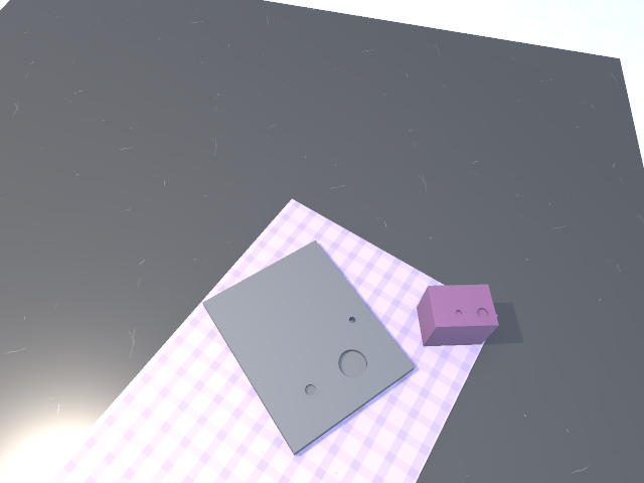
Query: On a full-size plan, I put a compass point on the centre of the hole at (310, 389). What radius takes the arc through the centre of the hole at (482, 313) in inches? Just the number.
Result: 8
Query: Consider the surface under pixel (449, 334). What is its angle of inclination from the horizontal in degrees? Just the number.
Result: 90
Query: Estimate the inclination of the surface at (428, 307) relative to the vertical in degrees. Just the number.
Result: 2
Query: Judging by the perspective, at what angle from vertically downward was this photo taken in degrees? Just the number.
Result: 32
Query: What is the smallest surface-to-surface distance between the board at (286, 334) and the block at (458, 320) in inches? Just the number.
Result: 1
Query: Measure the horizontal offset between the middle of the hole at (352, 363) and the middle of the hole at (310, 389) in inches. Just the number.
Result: 2
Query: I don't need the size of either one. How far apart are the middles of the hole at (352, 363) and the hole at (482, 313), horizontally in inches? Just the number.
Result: 6
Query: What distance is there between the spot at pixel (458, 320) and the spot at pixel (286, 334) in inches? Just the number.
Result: 7
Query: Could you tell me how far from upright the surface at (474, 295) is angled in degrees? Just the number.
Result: 90
